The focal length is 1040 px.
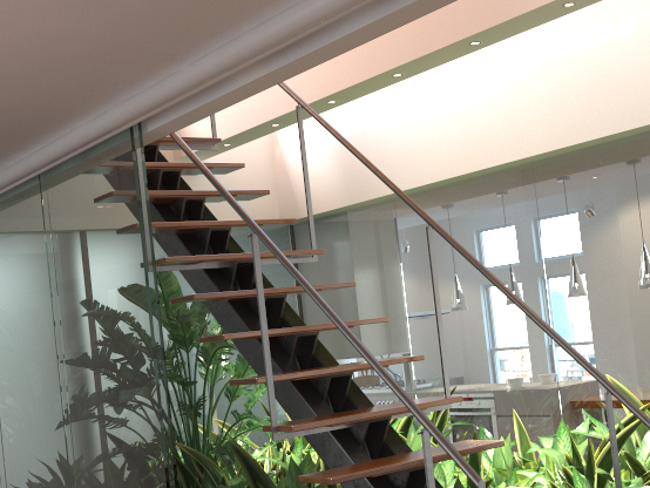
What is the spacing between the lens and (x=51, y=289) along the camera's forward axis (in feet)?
14.7

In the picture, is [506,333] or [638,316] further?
[506,333]

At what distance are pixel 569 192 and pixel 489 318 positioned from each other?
92 cm

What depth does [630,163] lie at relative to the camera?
197 inches

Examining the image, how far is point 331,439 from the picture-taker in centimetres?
372

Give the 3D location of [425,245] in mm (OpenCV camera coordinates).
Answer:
(608, 11, 6280)

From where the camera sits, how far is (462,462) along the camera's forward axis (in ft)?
9.02

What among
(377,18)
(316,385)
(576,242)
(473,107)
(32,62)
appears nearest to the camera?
(377,18)

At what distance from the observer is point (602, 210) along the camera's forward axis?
203 inches

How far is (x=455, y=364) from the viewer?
609 centimetres

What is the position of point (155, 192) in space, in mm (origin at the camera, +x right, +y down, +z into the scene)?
(-737, -221, 4624)

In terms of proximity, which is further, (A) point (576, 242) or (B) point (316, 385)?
(A) point (576, 242)

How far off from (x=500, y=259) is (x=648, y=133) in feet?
3.93

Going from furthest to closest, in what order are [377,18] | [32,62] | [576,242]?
[576,242] → [32,62] → [377,18]

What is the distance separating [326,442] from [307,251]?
1.06 metres

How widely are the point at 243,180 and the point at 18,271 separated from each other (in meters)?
2.59

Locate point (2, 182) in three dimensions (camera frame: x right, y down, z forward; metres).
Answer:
(-1.39, -0.26, 4.64)

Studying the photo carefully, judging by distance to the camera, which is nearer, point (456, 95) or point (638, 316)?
point (638, 316)

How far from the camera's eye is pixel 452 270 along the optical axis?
240 inches

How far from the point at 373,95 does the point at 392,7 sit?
376 centimetres

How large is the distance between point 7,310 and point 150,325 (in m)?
1.50

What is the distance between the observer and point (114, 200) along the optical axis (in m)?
3.93

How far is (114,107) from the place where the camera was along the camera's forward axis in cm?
366
